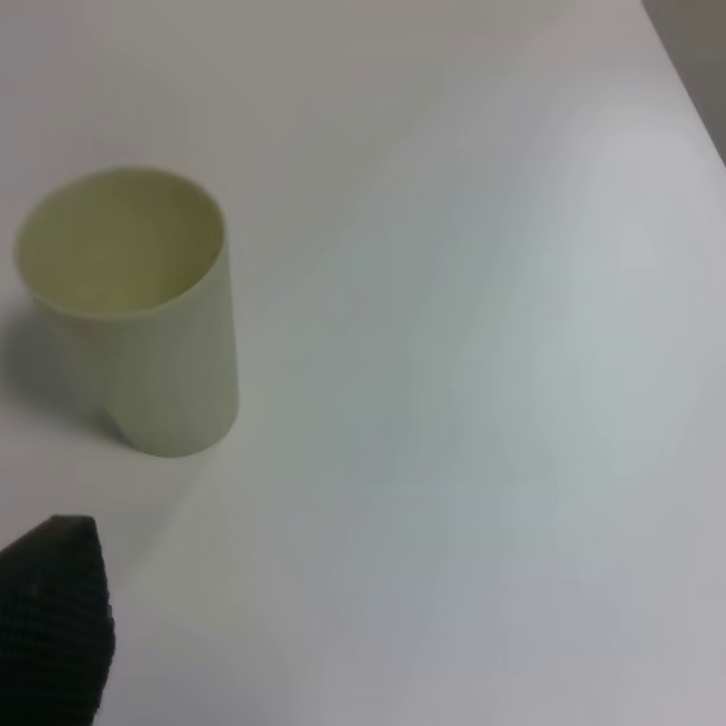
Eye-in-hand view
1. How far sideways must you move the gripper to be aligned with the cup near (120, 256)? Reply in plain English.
Measured left/right from the fingertips, the cup near (120, 256) sits 12.0 centimetres left.
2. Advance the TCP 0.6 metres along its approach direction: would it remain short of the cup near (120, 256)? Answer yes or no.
No
